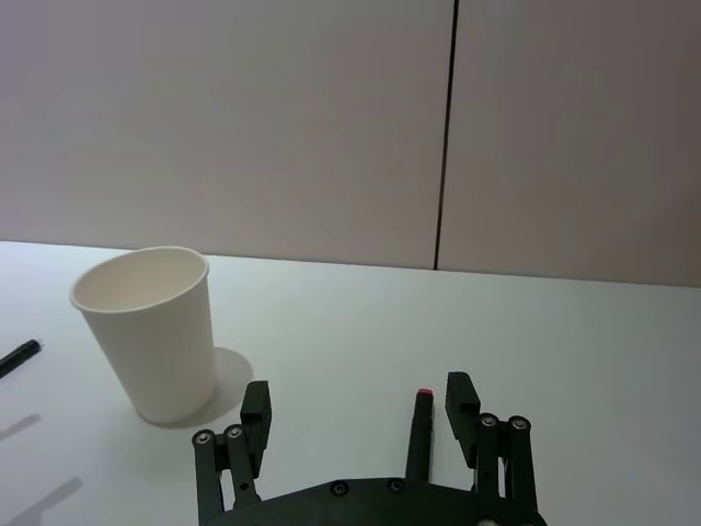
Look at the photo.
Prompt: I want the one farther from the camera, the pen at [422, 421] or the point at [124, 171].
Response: The point at [124, 171] is the farther one.

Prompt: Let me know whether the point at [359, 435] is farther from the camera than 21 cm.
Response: yes

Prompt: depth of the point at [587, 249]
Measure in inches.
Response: The camera is 18.4 in from the point at [587, 249].

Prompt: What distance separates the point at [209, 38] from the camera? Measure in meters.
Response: About 0.429 m from the camera.

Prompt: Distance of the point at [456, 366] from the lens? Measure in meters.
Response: The point at [456, 366] sits about 0.380 m away.

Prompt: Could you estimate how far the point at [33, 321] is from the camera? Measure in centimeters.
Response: About 44.7 cm.

